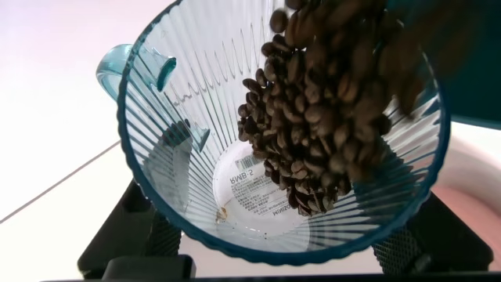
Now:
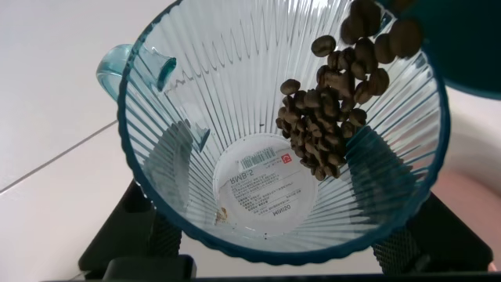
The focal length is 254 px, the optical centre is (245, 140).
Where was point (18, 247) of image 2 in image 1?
out of view
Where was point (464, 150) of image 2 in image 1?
[452, 164]
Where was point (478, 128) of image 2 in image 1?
[462, 143]
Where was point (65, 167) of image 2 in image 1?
[53, 202]
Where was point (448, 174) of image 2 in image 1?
[440, 189]
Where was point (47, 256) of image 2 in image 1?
out of view
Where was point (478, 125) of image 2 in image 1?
[462, 140]
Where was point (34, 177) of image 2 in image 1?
[21, 215]
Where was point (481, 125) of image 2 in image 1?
[464, 140]
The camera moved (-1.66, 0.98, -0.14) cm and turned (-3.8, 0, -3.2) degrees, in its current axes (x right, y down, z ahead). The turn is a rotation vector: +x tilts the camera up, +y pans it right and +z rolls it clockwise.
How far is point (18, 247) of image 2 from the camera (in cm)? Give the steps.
Same point in image 1: out of view, so can't triangulate
Estimated depth ≈ 34.4 cm
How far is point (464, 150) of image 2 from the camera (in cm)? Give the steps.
Same point in image 1: (452, 164)
Lens distortion: small
Without the rotation = (452, 164) rotated by (3.8, 0, 3.2) degrees = (450, 159)
Disparity in x = 450 - 464 = -14 px
Pixels from centre = 450 - 245 = 205 px
Depth = (focal length * move right - pixels from centre * move ahead) / disparity = (254 * (-1.66) - 205 * (-0.14)) / (-14) = (-421.64 - (-28.7)) / (-14) = -392.94 / (-14) = 28.1 cm
